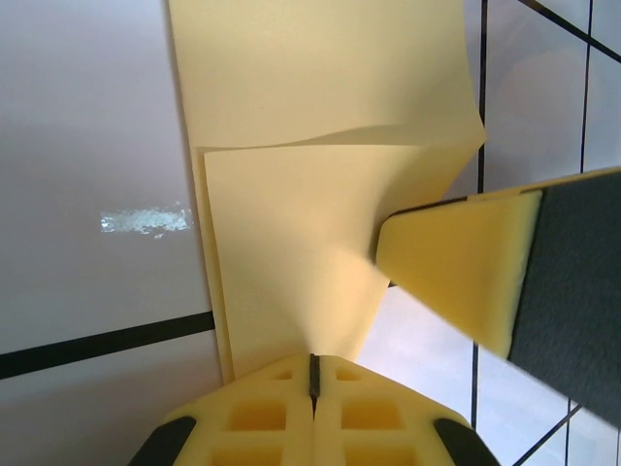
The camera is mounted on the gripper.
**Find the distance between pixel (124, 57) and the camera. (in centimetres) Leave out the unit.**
6.7

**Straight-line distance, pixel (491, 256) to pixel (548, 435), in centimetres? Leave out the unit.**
17.6

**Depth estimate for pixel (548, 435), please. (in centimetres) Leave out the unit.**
19.6

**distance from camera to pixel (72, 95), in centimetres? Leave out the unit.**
6.3

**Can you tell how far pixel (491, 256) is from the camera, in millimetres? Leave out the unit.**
78

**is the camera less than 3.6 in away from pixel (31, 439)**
yes

